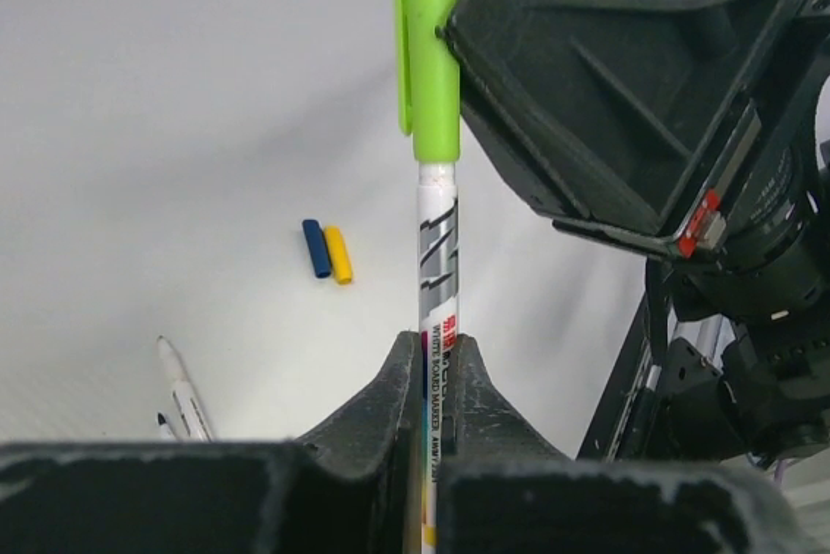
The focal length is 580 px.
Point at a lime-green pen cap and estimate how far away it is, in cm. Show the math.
Pixel: (428, 69)
Edges: (396, 62), (456, 63)
Apparent size = √((456 − 396)² + (63 − 62)²) = 60 px
Physical size ≈ 1.4 cm
Distance from the camera = focal length × physical size / apparent size = 580 × 1.4 / 60 = 13.5 cm
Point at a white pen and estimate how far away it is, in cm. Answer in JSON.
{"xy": [183, 392], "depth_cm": 29.8}
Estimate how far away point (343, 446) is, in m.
0.079
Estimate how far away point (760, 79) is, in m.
0.167
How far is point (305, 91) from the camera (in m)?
0.466
